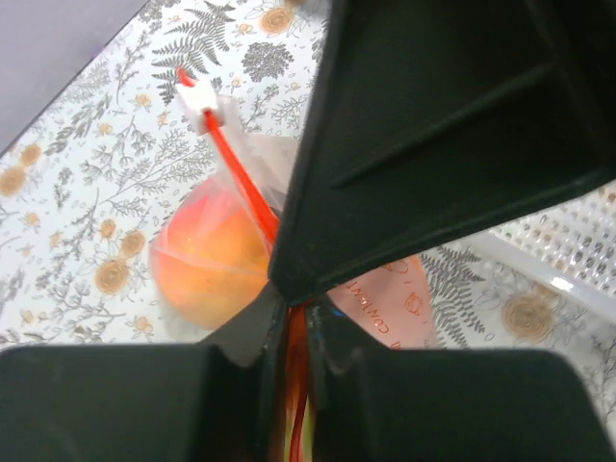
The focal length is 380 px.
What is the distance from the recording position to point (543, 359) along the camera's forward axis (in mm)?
33

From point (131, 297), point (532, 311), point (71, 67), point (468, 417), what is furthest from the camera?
point (71, 67)

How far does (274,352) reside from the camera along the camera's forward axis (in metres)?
0.080

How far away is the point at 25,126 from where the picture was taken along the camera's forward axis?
49.8 centimetres

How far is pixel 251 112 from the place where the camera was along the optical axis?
431 mm

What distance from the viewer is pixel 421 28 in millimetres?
75

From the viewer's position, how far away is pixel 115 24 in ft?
1.684

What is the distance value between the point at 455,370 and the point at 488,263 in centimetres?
34.8

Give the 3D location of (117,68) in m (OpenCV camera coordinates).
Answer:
(-0.237, -0.215, 0.486)

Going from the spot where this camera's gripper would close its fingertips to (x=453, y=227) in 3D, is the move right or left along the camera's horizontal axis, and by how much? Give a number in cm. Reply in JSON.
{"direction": "right", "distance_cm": 3.6}

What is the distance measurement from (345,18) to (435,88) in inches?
0.91

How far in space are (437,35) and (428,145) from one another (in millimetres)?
22

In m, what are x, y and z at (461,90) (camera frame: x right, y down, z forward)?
(0.032, -0.029, 0.075)

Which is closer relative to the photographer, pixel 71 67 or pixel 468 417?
pixel 468 417

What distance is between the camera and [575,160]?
0.069 m

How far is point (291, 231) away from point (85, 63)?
1.833 feet

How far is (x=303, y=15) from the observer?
17.91 inches

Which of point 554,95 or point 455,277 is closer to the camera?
point 554,95

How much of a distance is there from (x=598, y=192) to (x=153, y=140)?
464mm

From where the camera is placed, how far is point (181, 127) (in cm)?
44.3

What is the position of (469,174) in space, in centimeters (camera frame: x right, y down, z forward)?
(3.6, -1.3, 8.1)

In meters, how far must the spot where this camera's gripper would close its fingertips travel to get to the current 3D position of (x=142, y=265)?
0.305

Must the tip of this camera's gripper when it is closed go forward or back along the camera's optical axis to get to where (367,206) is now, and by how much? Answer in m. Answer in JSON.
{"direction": "back", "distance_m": 0.058}

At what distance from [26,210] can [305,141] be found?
49.2 centimetres

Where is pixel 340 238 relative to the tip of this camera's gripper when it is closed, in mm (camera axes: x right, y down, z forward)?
(12, -17, -53)

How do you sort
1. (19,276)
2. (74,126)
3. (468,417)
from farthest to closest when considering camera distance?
(74,126) → (19,276) → (468,417)

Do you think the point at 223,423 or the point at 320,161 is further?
the point at 320,161
